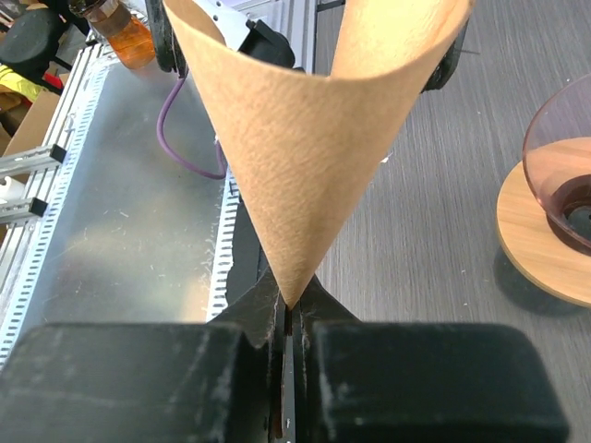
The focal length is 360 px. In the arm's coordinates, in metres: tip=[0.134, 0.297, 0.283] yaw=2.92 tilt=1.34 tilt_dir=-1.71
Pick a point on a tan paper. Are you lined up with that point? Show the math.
Tan paper: pixel (307, 138)
Where the gripper would land if it went straight down: (375, 346)
Gap right in the picture ≈ 0.033 m (measured in the arm's xy plane; from this camera angle, the point appears left of the landing spot)
Gap up in the picture ≈ -0.011 m (measured in the arm's xy plane; from this camera angle, the point appears above the landing spot)
Picture right, in the arm's axes = (cos(yaw), sin(yaw)) = (cos(2.92), sin(2.92)) = (-0.976, 0.220)
Picture up, in the arm's axes = (-sin(yaw), cos(yaw)) = (-0.220, -0.976)
Move = gap right × picture right + gap up × picture up = 0.033 × (-0.976, 0.220) + (-0.011) × (-0.220, -0.976) = (-0.030, 0.018) m
Target = tip + move = (0.134, 0.297) + (-0.030, 0.018) = (0.104, 0.315) m
Length of the move = √((-0.030)² + 0.018²) = 0.035 m
Lined up (within 0.02 m)? 0.035 ≥ 0.02, so no
